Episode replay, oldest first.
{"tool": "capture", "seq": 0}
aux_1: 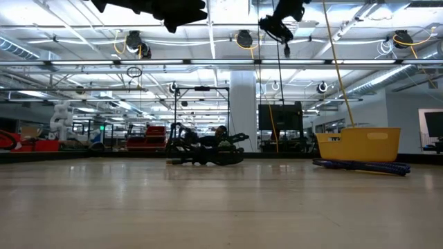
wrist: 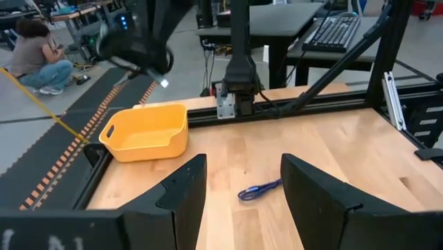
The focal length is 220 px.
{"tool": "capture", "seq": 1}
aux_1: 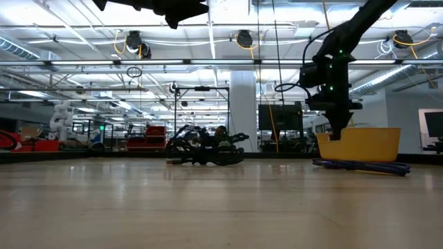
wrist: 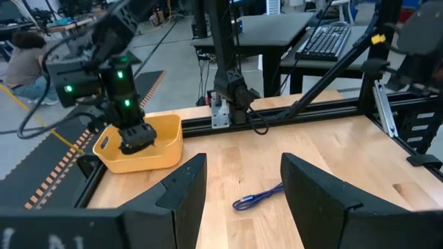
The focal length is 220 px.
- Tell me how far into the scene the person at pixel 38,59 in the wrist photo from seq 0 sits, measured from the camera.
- Approximately 297 centimeters
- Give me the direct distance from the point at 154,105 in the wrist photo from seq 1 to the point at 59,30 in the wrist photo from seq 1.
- Approximately 269 centimeters
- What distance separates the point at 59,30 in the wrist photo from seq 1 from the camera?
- Approximately 384 centimeters
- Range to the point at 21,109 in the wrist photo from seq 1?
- Approximately 314 centimeters
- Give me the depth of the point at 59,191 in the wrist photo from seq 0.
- Approximately 164 centimeters
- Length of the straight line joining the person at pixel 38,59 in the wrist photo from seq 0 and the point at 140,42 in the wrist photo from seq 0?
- Approximately 374 centimeters
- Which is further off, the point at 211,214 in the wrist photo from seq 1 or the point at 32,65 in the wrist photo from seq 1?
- The point at 32,65 in the wrist photo from seq 1
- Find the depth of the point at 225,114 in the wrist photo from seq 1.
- Approximately 69 centimeters
